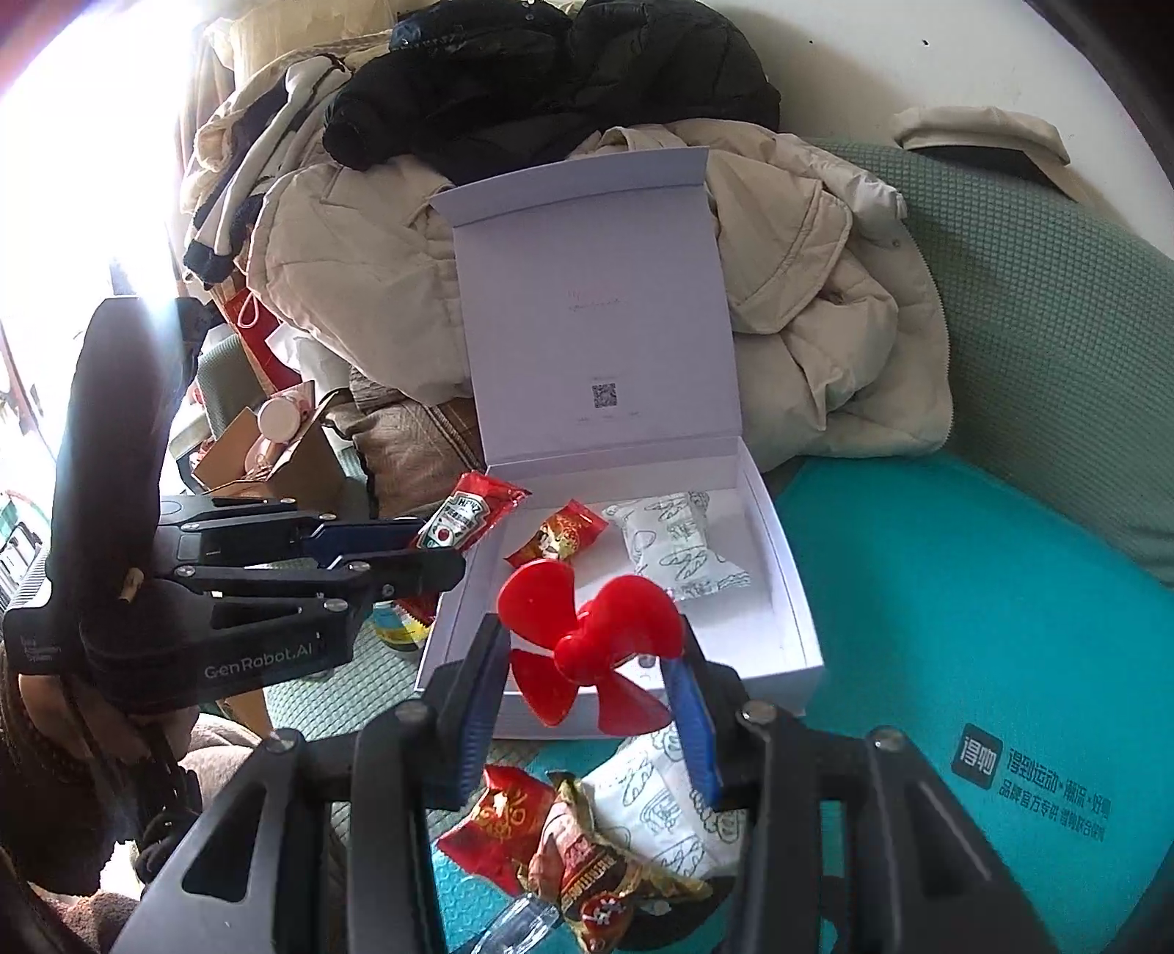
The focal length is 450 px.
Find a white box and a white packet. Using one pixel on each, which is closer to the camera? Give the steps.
White box: at (588, 266), depth ≈ 33.7 cm
White packet: at (666, 541), depth ≈ 29.8 cm
Compare the depths: 29.8 < 33.7
Closer: white packet
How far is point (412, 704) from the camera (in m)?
0.08
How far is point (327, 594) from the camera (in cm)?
12.2
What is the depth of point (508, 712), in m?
0.23
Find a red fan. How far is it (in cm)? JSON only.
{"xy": [629, 617], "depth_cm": 10.3}
